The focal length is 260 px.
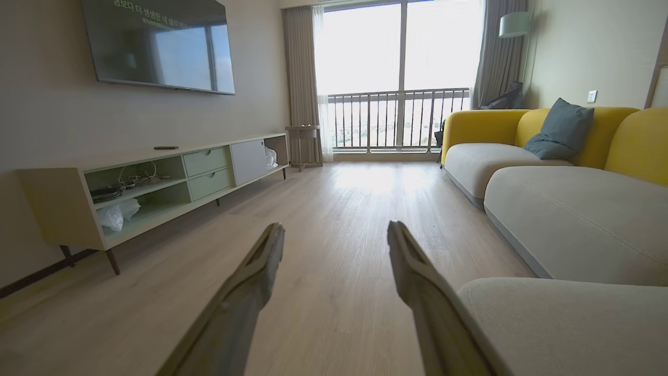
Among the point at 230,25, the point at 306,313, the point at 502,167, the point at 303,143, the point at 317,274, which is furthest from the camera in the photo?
the point at 303,143

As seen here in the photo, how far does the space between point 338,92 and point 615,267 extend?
136.60 inches

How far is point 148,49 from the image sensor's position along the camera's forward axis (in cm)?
151.8

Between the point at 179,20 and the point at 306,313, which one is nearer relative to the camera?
the point at 306,313

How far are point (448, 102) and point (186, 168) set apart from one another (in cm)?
311.0

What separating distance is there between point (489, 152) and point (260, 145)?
173.9 cm

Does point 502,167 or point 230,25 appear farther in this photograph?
point 230,25

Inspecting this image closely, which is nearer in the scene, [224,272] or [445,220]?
[224,272]

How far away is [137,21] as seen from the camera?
4.744 ft

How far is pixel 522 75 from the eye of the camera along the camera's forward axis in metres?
2.65

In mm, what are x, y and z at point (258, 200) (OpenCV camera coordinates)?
(-618, 105, 2119)

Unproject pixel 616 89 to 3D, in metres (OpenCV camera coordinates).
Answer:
(1.682, -0.585, 1.457)

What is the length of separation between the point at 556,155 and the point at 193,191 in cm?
207.8

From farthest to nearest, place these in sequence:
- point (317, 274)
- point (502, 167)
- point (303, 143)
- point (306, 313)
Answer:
1. point (303, 143)
2. point (502, 167)
3. point (317, 274)
4. point (306, 313)

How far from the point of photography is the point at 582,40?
1.75 meters

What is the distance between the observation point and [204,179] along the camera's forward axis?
1620 mm

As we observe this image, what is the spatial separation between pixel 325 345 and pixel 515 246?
921 mm

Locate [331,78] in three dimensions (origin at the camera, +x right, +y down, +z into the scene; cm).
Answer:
(-2.6, -153.7, 362.5)

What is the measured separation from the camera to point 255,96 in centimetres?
273.8

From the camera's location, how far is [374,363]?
69.3cm

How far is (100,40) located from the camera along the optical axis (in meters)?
1.26

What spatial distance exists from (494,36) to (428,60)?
740 millimetres

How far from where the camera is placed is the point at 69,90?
1179 millimetres
